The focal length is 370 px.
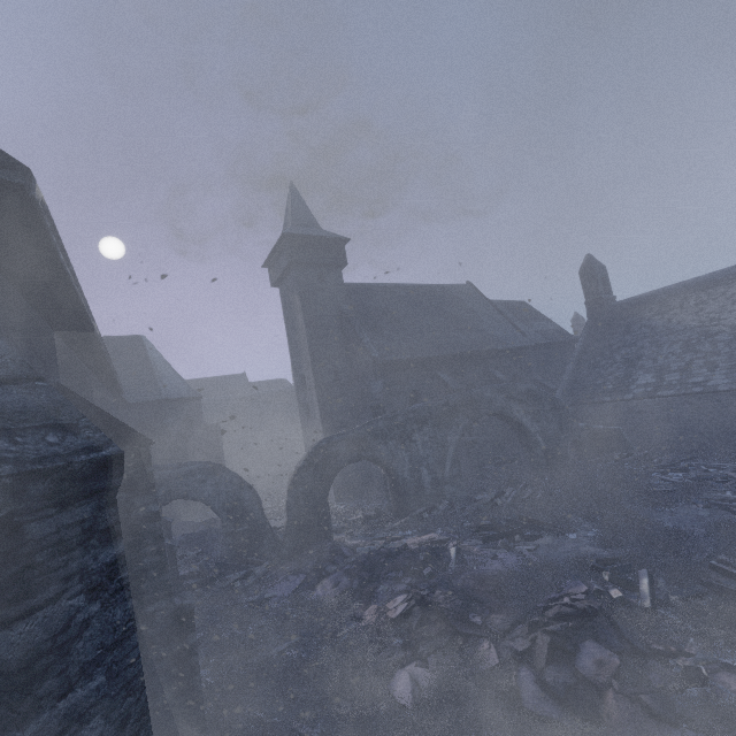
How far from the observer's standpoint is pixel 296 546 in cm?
1273

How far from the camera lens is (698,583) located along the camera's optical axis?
301 inches

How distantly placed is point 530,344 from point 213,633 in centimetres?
2408

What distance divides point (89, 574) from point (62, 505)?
426mm

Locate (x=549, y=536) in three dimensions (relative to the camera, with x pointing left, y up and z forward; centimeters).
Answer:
(-553, -514, 1123)

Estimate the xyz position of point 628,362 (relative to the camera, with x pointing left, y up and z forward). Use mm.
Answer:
(-15583, 310, 22016)

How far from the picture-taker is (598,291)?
26656 mm

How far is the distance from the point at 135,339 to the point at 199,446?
825cm

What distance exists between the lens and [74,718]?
5.96 feet

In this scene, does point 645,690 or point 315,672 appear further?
point 315,672

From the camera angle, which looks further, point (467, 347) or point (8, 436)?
point (467, 347)

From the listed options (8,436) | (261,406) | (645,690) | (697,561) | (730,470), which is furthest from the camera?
(261,406)

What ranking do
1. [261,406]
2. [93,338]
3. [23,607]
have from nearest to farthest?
[23,607] < [93,338] < [261,406]

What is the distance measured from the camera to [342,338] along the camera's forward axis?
2186 cm

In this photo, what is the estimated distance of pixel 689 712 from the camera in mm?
4930

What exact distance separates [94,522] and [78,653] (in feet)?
2.08

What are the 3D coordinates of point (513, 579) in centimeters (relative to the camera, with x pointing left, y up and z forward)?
(-352, -510, 890)

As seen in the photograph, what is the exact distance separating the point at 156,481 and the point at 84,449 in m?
12.0

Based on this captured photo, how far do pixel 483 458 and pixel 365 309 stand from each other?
11.6 m

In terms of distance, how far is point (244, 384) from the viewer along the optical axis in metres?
55.5

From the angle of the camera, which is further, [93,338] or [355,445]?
[355,445]

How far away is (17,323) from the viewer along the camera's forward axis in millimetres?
4527

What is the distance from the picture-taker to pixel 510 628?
268 inches
